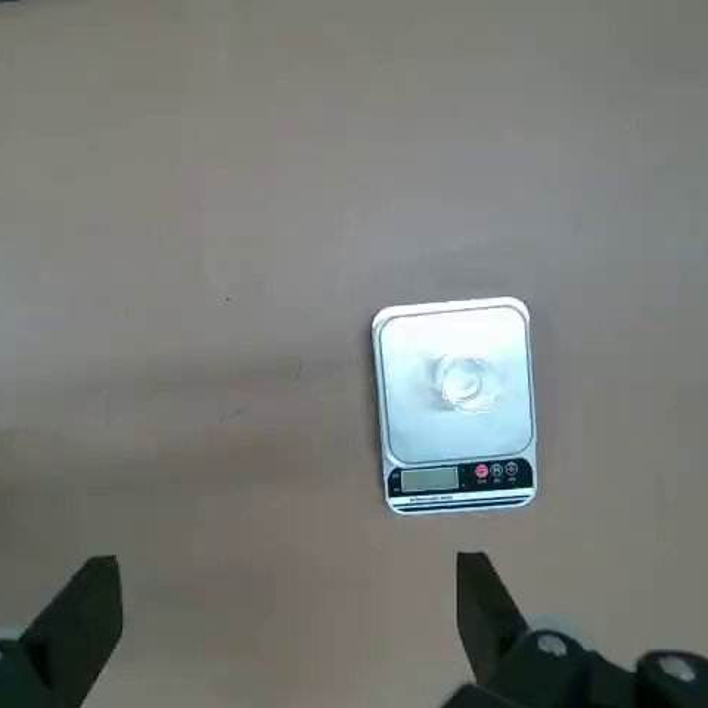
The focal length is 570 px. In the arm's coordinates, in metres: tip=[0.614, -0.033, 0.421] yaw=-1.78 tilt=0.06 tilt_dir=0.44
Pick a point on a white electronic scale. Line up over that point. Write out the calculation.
White electronic scale: pixel (455, 404)
Spot straight below the gripper: (332, 382)
Gap right in the image ≈ 0.114 m
Gap up in the image ≈ -0.018 m
Image right, in the arm's axes = (cos(yaw), sin(yaw)) = (cos(-1.78), sin(-1.78)) = (-0.208, -0.978)
Image up, in the arm's axes = (-sin(yaw), cos(yaw)) = (0.978, -0.208)
Move = gap right × image right + gap up × image up = 0.114 × (-0.208, -0.978) + (-0.018) × (0.978, -0.208) = (-0.041, -0.108) m
Goal = tip + move = (0.614, -0.033) + (-0.041, -0.108) = (0.573, -0.141) m
Length of the move = √((-0.041)² + (-0.108)²) = 0.116 m
Lined up to begin with (within 0.02 m)? 0.116 ≥ 0.02, so no
